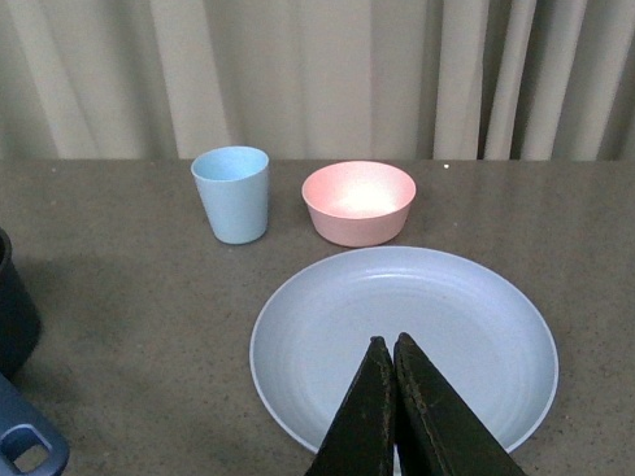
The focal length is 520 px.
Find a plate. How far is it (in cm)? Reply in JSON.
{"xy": [473, 323], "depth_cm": 43.4}
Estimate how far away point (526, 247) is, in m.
0.540
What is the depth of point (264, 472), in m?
0.329
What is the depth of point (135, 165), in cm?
72.2
